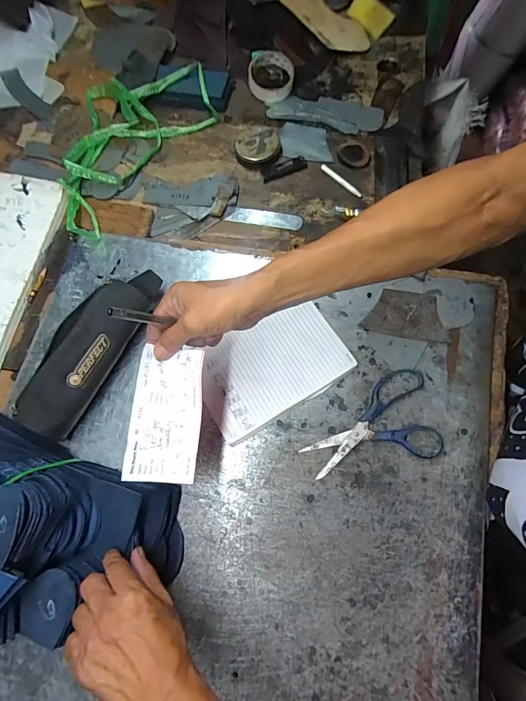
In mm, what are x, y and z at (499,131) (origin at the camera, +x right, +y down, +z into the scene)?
(1014, -936, 1544)

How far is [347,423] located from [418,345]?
141 mm

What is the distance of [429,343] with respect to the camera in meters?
0.479

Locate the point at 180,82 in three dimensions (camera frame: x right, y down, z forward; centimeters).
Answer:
(-15.5, -50.1, 67.4)

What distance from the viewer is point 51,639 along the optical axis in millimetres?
317

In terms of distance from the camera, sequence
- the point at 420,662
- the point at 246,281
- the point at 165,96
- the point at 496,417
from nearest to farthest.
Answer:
the point at 246,281, the point at 420,662, the point at 496,417, the point at 165,96

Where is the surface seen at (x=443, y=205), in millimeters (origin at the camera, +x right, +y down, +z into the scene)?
(155, -124, 310)

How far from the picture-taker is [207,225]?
595 mm

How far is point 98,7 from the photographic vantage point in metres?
0.760

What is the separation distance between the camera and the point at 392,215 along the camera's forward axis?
0.323 metres

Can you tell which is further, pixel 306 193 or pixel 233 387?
pixel 306 193

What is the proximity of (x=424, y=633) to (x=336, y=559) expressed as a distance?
114 millimetres

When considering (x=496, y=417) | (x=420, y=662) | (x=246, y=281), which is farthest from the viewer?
(x=496, y=417)

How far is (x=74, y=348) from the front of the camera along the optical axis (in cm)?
44.3

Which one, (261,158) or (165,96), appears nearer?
(261,158)

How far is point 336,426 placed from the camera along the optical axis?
464 mm

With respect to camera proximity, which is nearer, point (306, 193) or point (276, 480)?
point (276, 480)

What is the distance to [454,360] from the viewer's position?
469 mm

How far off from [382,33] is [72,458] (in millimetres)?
948

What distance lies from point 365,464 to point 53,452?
39.1 cm

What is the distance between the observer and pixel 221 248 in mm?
553

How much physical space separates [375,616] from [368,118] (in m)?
0.778

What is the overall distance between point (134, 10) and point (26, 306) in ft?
2.258
